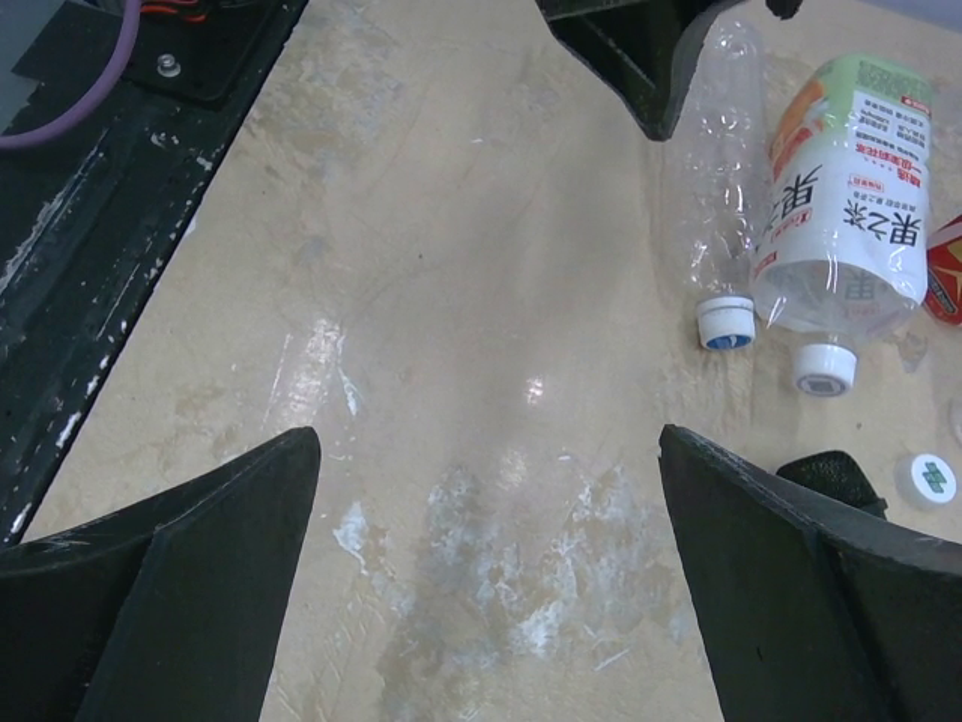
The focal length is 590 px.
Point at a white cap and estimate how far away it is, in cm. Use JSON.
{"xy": [726, 316], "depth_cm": 33.0}
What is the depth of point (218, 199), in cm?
34.2
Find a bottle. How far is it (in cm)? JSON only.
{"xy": [839, 254], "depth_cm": 30.7}
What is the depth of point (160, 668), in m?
0.08
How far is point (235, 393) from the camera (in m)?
0.30
